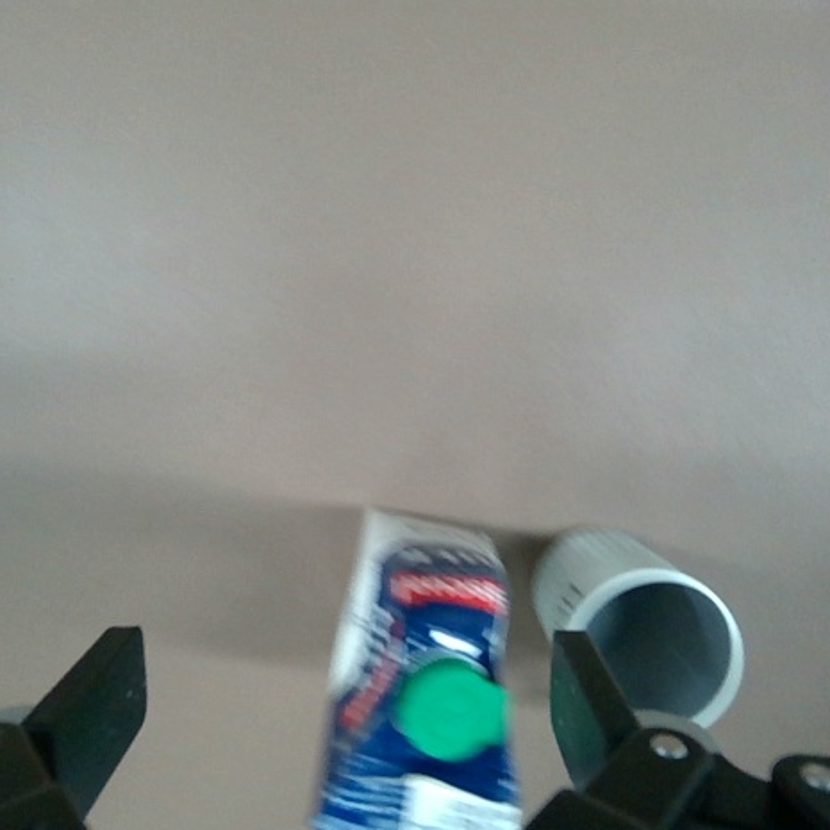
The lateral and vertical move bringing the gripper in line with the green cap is 2.9 cm right and 3.8 cm down.
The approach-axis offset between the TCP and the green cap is 5.2 cm.
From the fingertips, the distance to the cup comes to 28.0 cm.
